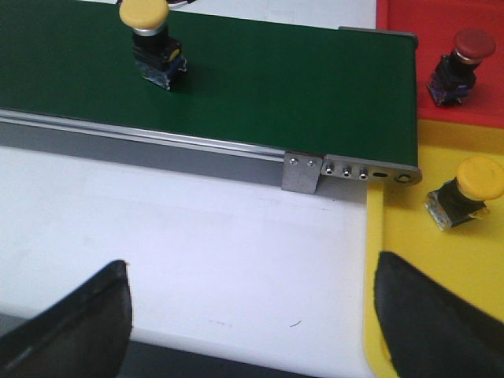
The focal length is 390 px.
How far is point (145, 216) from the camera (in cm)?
38.0
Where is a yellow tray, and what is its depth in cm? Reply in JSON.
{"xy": [462, 257], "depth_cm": 35.3}
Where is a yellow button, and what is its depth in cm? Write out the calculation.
Pixel: (480, 175)
Endpoints: (480, 156), (480, 200)
Apparent size = 200 - 156 = 44 px
True size: about 3.7 cm
Depth = focal length * true size / apparent size = 390 * 3.7 / 44 = 32.8 cm
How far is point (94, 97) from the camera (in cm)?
36.0
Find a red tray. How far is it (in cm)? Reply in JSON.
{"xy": [435, 20], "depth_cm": 49.5}
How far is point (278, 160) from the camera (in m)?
0.341
